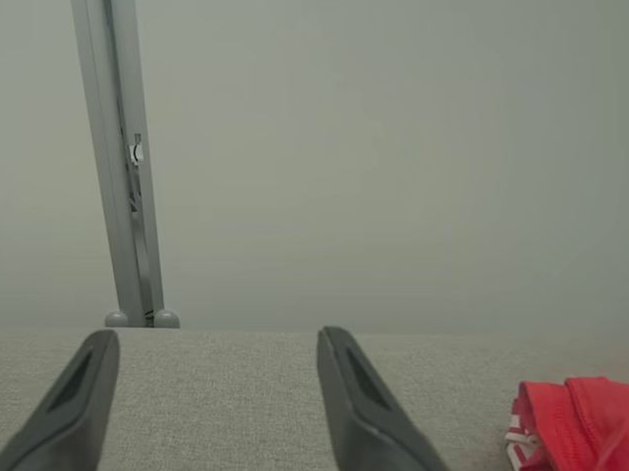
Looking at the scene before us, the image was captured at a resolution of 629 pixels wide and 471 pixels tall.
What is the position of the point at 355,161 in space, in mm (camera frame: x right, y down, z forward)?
(48, -94, 676)

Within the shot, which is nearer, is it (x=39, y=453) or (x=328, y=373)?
(x=39, y=453)

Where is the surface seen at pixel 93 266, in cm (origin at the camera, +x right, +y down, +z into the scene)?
(-33.5, 4.2, 70.3)

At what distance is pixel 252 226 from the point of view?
0.701 metres

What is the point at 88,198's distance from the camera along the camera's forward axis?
67.2 centimetres

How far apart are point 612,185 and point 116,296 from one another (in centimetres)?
68.1

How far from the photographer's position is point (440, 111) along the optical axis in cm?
65.9

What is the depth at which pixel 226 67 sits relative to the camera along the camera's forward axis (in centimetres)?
63.9

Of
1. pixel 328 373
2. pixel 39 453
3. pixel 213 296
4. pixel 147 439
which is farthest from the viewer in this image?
pixel 213 296

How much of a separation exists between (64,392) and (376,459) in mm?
54

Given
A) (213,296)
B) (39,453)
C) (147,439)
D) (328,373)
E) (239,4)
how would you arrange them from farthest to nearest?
(213,296), (239,4), (147,439), (328,373), (39,453)

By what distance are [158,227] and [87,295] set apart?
165 mm

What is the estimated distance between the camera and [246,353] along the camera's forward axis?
0.392 meters

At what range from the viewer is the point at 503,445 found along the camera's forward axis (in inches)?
12.14

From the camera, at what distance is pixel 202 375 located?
35.1cm

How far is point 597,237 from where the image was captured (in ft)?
2.322

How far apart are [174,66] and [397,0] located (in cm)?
27.2

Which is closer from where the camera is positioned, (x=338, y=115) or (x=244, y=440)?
(x=244, y=440)

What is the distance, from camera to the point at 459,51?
2.100 feet

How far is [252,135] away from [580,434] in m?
0.522

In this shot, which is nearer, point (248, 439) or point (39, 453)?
point (39, 453)

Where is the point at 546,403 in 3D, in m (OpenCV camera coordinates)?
(0.112, 0.083, 0.257)

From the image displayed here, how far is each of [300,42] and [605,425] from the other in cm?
53.1
